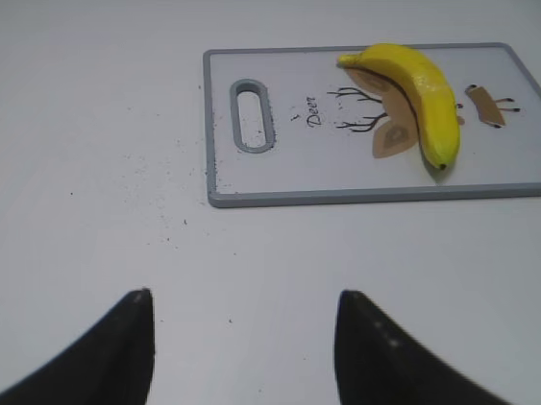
How far does the TCP still need to travel forward to reach the level of the board at (214, 190)? Answer in centimetres. 30.3 cm
How far does the TCP still need to travel forward to reach the level of the banana at (420, 98)? Answer in centimetres. 36.4 cm
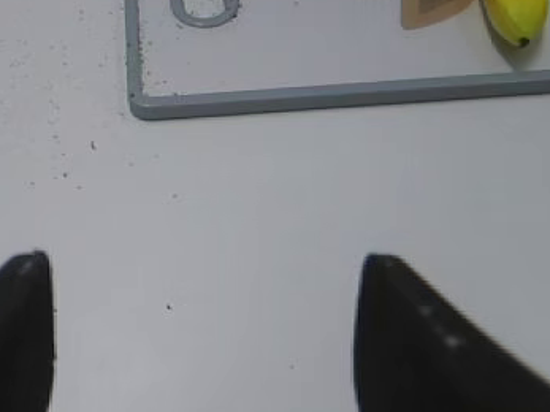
How far does the TCP still need to travel forward to reach the level of the board at (314, 51)? Answer in centimetres. 32.6 cm
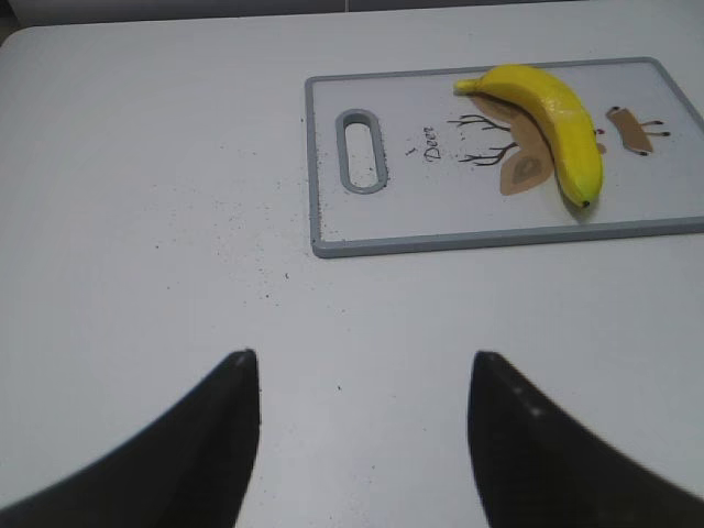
How far does the TCP still need to travel forward to reach the level of the board at (440, 220)? Answer in centimetres. 31.6 cm
